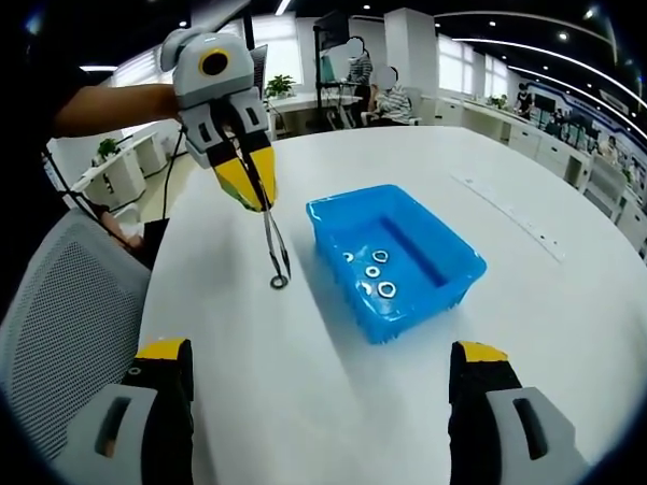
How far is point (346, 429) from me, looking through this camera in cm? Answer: 12.4
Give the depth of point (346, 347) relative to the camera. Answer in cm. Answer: 17.8
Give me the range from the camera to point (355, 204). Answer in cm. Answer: 28.0
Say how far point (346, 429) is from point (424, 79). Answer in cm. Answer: 458.8
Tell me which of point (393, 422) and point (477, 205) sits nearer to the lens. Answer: point (393, 422)
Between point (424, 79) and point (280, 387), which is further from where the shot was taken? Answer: point (424, 79)
